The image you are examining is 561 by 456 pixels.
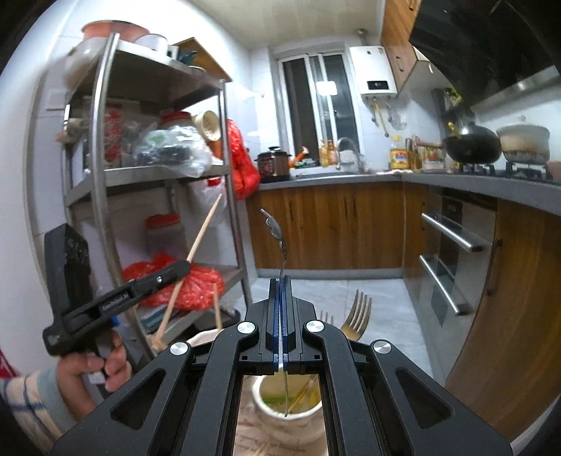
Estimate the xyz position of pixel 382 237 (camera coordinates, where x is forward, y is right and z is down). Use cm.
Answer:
(143.3, 72.4, 3.9)

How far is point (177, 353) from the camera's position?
0.202 ft

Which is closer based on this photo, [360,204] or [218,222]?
[218,222]

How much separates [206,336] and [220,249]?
1.165 meters

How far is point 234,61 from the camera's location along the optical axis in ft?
4.818

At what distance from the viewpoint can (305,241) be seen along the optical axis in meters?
1.626

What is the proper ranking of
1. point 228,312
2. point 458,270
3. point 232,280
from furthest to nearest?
point 228,312, point 232,280, point 458,270

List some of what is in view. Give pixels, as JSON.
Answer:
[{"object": "gold fork", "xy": [358, 316]}, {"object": "metal spoon", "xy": [277, 233]}]

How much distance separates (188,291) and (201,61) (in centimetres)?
86.8

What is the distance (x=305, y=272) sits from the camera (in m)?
1.699

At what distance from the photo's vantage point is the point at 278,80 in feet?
6.390

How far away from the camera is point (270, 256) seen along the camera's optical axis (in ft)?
5.807

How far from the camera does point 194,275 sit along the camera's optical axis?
0.674m

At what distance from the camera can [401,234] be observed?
137.9cm

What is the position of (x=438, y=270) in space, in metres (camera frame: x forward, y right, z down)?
(0.724, 0.664, 0.165)

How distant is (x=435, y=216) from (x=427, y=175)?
18.3 cm

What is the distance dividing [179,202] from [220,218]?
0.256m

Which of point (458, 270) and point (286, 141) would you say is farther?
point (286, 141)
